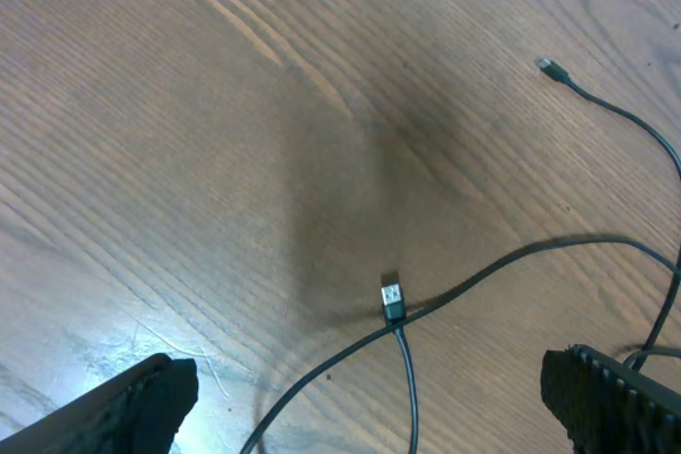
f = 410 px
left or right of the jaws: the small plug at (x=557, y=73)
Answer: Right
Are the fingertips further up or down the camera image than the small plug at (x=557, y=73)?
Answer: Down
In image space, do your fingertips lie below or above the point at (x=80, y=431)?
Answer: Above
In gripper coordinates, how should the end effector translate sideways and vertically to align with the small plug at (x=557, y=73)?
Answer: Right by 6.4 in, then up by 1.4 in
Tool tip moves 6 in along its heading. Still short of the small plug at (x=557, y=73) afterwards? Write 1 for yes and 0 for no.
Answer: 1
